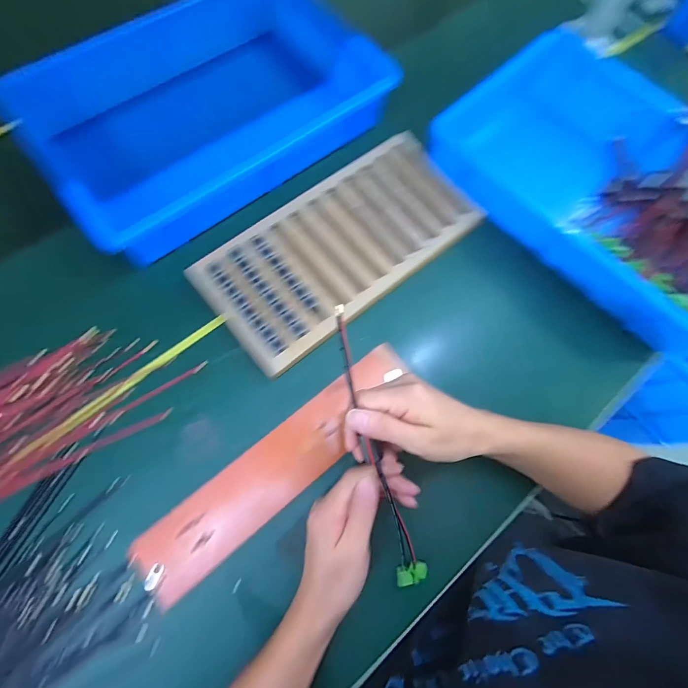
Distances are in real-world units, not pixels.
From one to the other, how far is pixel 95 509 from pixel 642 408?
116.3cm

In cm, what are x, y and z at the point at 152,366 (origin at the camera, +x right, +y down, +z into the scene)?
(-23.5, 2.8, 42.8)

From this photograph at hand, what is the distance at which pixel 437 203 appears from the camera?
486 mm

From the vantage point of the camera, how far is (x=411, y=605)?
368 mm

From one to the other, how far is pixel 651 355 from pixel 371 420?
0.404 m

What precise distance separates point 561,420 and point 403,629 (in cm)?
37.6

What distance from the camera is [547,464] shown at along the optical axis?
34.0 cm

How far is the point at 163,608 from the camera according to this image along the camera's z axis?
33.9 centimetres

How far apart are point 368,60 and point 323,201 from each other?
0.209 meters

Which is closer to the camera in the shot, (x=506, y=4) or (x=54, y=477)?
(x=54, y=477)

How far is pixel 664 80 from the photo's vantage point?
0.652 metres

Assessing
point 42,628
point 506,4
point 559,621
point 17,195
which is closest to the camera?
point 559,621

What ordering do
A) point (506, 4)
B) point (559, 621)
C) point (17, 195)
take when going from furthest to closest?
1. point (506, 4)
2. point (17, 195)
3. point (559, 621)

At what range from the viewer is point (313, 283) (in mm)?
434

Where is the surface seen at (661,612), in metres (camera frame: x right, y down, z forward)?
(0.199, 0.169, 0.218)

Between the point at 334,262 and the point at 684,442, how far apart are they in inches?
40.63

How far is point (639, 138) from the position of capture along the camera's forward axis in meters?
0.508

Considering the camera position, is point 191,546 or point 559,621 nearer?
point 559,621

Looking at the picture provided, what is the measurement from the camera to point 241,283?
1.402 ft

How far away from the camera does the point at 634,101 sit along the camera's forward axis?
49.6 cm

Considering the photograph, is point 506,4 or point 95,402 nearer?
point 95,402

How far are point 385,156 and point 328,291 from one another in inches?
8.68

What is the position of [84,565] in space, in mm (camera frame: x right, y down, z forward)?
(-262, 224, 351)
